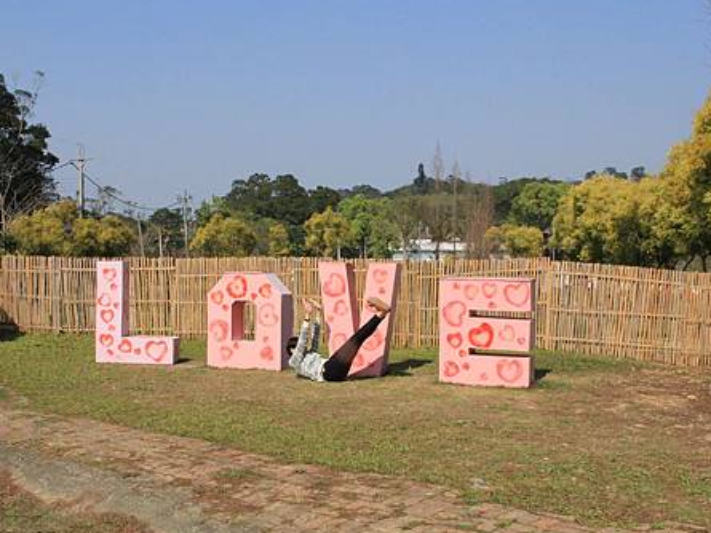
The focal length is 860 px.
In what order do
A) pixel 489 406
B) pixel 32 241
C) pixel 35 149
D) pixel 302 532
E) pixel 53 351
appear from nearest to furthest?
pixel 302 532 → pixel 489 406 → pixel 53 351 → pixel 32 241 → pixel 35 149

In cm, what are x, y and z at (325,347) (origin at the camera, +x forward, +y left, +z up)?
(1583, 56, -150)

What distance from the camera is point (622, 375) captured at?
12.9 metres

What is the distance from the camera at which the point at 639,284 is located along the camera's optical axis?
1515 centimetres

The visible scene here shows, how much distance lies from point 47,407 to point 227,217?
136ft

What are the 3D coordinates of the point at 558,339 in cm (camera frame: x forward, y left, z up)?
(1585, -372, -134)

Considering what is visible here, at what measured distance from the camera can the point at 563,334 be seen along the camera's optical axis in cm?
1580

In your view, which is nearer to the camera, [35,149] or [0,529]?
[0,529]

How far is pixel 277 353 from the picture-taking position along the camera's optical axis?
41.0 feet

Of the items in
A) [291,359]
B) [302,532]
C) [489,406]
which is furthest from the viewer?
[291,359]

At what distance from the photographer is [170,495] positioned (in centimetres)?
612

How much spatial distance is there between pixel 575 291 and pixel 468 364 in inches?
191

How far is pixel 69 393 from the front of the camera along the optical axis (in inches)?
406

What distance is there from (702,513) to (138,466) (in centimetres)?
426

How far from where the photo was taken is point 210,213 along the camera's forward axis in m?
61.8

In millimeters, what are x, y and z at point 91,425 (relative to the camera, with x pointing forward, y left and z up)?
(8503, 2653, -1600)

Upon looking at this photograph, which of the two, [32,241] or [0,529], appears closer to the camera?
[0,529]

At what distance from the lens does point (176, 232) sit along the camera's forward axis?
6850cm

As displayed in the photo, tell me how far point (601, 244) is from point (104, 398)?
96.7 ft

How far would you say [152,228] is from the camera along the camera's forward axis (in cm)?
6639

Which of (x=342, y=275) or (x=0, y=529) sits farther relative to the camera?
(x=342, y=275)

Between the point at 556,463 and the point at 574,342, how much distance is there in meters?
8.98

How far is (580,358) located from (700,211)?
32.6 feet
